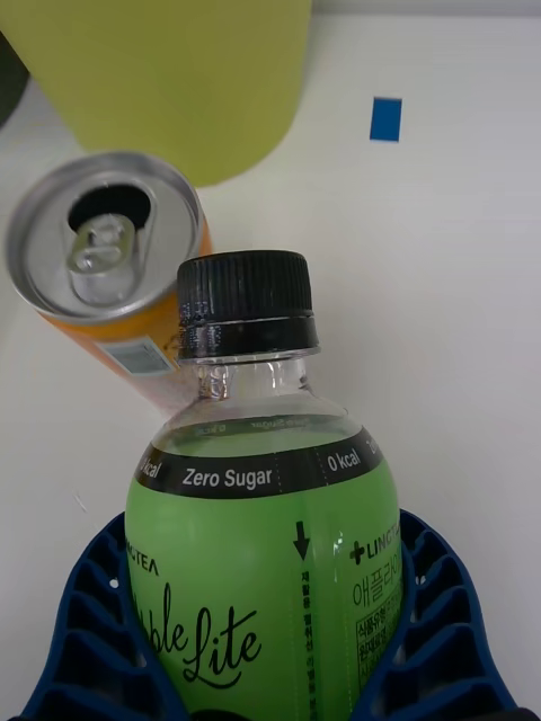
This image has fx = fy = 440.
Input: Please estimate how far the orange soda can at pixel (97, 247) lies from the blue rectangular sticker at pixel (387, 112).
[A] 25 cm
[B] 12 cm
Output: A
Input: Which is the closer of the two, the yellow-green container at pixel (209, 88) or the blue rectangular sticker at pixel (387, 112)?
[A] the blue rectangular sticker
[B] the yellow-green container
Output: B
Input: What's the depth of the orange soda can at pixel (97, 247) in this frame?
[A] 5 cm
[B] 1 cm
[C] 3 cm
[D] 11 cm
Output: D
